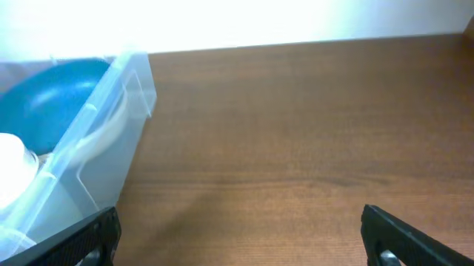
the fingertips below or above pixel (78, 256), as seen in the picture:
above
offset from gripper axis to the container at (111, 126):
left by 14.9cm, then down by 4.1cm
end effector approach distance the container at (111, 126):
19.0cm
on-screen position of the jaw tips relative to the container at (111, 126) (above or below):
below
